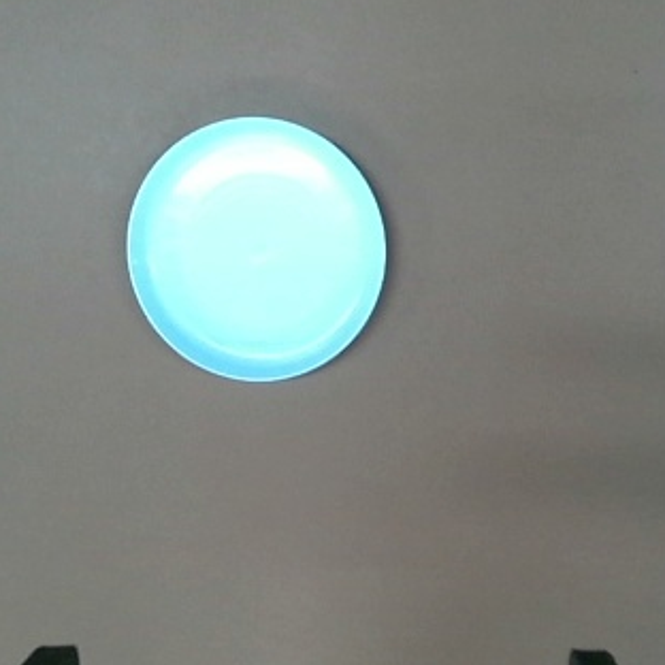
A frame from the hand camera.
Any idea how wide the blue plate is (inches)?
7.3 inches

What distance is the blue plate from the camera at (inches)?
23.5 inches

